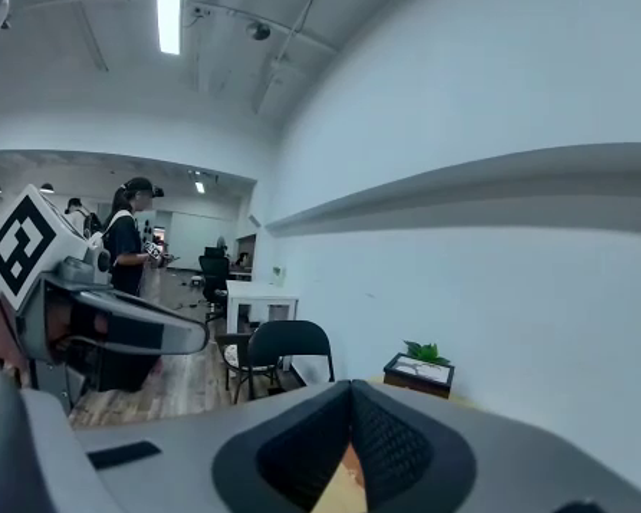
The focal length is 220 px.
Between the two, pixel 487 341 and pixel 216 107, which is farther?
pixel 216 107

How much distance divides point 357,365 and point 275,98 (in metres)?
3.375

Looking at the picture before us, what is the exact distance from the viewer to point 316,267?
1753 mm

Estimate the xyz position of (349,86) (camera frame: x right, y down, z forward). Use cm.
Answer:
(16.9, -119.7, 132.6)

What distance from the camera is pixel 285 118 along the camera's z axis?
320.2 cm

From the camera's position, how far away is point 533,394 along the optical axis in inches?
14.31

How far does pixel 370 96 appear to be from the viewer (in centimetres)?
107.3

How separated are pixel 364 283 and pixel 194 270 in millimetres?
5008

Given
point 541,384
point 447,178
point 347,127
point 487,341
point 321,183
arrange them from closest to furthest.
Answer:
1. point 541,384
2. point 487,341
3. point 447,178
4. point 347,127
5. point 321,183

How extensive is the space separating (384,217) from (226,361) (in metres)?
1.414

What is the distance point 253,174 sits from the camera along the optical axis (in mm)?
3165

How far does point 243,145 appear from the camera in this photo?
3066mm

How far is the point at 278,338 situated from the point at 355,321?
445 millimetres

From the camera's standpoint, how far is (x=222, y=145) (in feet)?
9.576

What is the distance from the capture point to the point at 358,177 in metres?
1.062

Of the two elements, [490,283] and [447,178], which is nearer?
[490,283]

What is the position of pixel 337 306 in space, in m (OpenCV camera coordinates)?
(0.106, 0.332, 1.405)

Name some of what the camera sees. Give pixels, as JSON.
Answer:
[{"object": "person", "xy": [122, 247]}]
